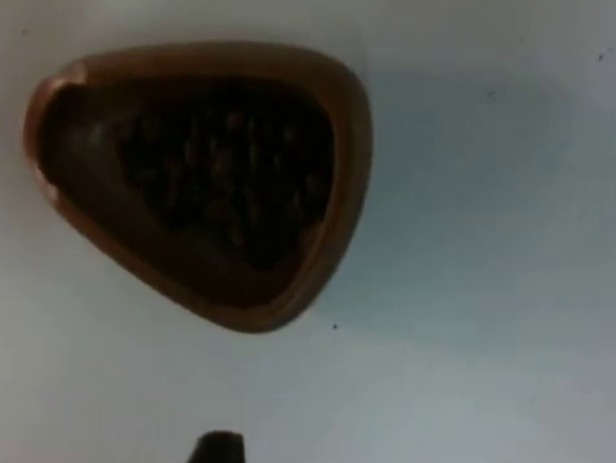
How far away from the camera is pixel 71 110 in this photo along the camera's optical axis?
216 millimetres

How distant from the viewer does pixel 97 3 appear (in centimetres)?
22.6

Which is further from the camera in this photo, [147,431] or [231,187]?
[147,431]

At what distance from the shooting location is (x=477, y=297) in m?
0.223

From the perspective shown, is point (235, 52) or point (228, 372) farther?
point (228, 372)

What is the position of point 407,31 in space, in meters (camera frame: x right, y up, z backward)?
(0.027, 0.054, -0.218)

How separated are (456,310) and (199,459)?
133mm

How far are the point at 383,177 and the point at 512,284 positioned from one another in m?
0.047

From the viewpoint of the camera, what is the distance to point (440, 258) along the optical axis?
8.79 inches

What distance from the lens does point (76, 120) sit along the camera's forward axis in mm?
218

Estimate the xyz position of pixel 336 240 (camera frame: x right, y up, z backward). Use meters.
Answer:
(0.008, -0.002, -0.207)

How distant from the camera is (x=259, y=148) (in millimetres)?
215

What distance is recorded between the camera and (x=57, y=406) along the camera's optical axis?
9.53 inches

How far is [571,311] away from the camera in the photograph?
22.1 centimetres

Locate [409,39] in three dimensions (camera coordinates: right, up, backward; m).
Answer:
(0.027, 0.052, -0.218)

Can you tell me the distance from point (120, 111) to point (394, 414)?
0.117 m

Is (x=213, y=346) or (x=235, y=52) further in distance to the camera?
(x=213, y=346)

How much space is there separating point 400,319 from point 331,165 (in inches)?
1.95

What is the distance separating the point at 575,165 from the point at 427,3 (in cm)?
5.9

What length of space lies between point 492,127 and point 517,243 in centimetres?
3.2

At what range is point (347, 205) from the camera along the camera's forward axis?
20.5 centimetres
